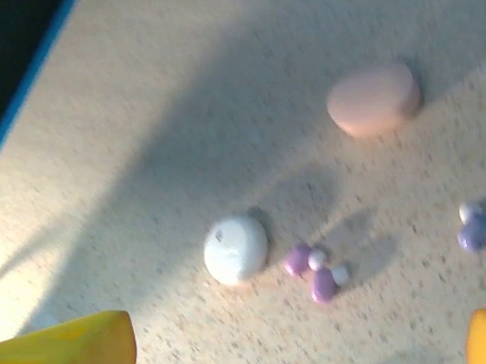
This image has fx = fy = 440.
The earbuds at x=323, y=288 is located 0.17 meters from the end effector's fingertips.
